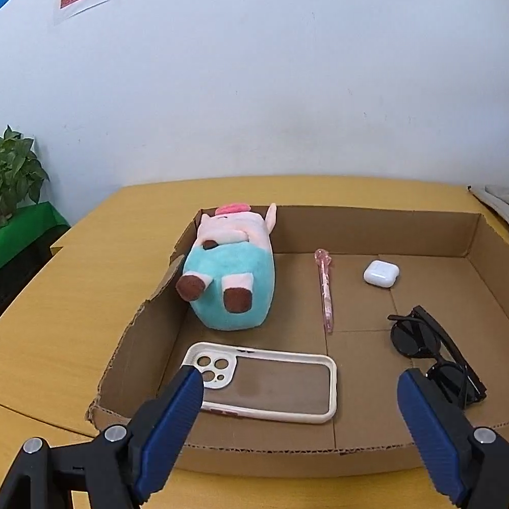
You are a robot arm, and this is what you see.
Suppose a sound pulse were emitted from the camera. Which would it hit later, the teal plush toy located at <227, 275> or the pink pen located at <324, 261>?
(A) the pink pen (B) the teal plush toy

(A) the pink pen

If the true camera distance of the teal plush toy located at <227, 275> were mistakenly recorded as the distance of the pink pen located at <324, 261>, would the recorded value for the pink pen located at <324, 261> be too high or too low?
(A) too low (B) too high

(A) too low

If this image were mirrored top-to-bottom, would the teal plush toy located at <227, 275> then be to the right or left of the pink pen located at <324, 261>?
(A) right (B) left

(B) left

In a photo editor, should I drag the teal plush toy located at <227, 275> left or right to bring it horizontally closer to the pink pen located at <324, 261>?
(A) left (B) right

(B) right

